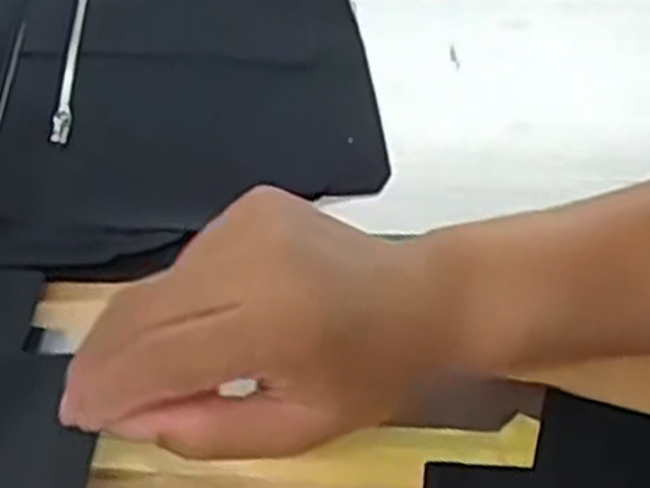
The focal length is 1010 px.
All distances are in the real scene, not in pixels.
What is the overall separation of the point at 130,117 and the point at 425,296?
0.233 meters

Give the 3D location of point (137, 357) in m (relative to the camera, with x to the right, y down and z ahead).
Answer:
(-0.053, 0.032, 0.287)

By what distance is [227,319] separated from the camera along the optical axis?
0.296 metres

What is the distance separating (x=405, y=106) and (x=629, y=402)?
22.1 cm

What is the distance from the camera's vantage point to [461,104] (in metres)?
0.545

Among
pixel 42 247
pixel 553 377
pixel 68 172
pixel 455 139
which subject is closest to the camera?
pixel 553 377

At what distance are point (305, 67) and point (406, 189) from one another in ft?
0.370

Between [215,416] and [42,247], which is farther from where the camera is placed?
[42,247]

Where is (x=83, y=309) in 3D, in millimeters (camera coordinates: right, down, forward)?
(-101, 27, 417)

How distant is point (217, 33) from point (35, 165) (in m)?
0.143

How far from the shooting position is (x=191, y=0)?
593 millimetres

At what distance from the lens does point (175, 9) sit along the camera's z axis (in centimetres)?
58.9

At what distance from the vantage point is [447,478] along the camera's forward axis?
1.163ft

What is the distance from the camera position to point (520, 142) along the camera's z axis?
0.528 meters

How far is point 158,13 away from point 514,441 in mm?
342

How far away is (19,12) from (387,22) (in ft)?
0.716

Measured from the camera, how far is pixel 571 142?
53.0cm

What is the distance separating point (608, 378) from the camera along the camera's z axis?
0.388 m

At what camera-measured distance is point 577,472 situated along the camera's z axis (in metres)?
0.355

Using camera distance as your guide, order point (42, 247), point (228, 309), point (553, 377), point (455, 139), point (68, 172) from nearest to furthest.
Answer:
point (228, 309), point (553, 377), point (42, 247), point (68, 172), point (455, 139)

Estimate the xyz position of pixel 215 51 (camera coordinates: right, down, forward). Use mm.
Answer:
(-60, -107, 556)

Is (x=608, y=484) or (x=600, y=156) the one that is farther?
(x=600, y=156)

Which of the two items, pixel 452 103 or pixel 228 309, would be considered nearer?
pixel 228 309
